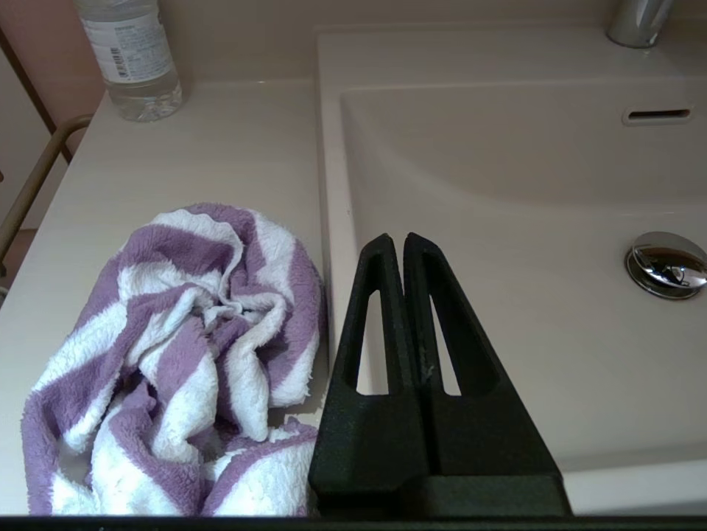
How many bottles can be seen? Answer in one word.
One
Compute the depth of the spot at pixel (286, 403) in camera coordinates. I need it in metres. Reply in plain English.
0.240 meters.
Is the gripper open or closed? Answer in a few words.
Closed, or nearly so.
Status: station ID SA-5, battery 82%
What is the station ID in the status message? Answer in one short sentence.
The station ID is SA-5.
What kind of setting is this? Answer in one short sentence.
It is a washroom-style counter with a built-in sink.
